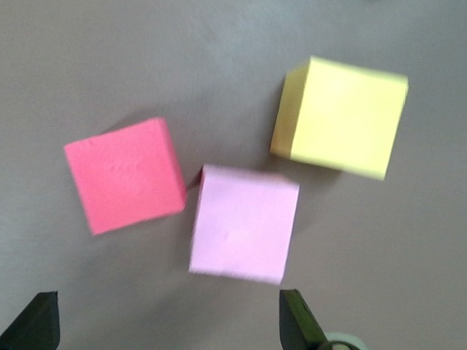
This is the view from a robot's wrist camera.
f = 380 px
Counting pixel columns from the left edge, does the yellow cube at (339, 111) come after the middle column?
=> yes
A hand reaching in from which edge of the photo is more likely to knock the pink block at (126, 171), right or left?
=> left
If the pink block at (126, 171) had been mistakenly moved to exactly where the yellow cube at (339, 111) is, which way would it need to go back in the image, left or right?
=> left
